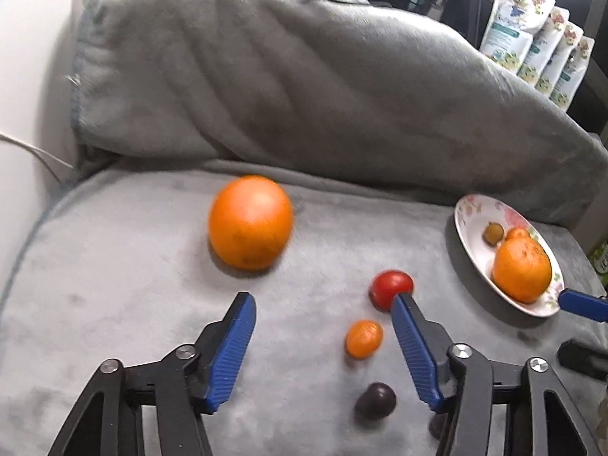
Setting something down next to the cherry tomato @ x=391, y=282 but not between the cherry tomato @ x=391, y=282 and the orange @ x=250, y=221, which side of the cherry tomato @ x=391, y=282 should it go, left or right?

right

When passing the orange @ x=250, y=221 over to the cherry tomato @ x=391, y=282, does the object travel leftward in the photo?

no

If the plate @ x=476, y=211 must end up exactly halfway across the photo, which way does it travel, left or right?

left

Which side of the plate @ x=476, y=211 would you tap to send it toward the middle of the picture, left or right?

right

